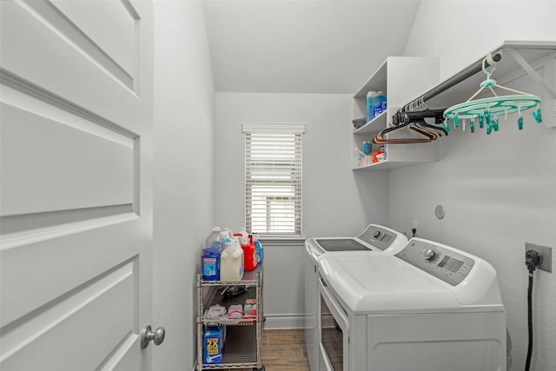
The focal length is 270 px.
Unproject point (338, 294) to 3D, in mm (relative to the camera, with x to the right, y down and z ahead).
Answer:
(273, 491, 1240)

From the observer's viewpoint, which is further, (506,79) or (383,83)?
(383,83)

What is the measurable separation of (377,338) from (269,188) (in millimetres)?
1763

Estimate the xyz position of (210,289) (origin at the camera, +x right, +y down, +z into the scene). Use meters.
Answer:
(-0.54, 0.84, 2.20)

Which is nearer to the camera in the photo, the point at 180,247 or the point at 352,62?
the point at 180,247

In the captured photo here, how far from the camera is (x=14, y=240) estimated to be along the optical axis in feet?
1.21

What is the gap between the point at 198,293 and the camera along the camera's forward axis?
72.9 inches

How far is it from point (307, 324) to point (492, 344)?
1.32 meters

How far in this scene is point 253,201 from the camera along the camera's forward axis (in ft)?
8.80

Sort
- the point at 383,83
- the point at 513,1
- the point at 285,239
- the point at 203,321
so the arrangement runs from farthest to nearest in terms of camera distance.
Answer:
the point at 285,239
the point at 383,83
the point at 203,321
the point at 513,1

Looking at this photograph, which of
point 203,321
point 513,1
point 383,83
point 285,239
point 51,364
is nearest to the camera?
point 51,364

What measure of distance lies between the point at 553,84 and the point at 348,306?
1.22m

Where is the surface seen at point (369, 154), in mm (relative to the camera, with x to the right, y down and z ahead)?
(811, -277, 2426)

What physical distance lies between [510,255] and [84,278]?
1688mm

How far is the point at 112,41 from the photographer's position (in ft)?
2.05

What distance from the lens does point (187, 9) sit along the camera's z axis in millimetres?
1646

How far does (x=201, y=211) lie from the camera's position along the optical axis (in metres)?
2.01

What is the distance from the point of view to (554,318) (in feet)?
3.65

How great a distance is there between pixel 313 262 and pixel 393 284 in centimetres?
76

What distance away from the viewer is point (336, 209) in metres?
2.68

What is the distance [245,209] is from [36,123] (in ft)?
7.48

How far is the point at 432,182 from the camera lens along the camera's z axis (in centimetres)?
194

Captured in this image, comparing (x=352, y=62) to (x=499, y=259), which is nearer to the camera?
(x=499, y=259)
